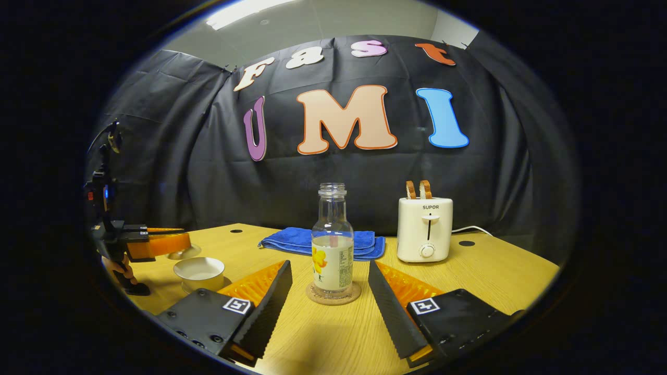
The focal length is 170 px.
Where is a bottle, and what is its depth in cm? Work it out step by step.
Location: (332, 235)
Edge pixels: (311, 240), (353, 240)
Size in pixels = 353 - 311 = 42 px
True size: about 5.7 cm
Depth = focal length * true size / size in pixels = 170 * 5.7 / 42 = 23.1 cm
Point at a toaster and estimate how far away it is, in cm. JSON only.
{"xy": [424, 214], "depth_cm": 30.7}
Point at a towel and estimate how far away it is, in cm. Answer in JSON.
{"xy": [290, 240], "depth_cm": 49.0}
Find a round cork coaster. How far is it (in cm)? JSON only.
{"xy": [323, 300], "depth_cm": 21.4}
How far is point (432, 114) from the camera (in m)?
0.47
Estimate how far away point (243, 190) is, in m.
0.75
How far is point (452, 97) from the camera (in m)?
0.43
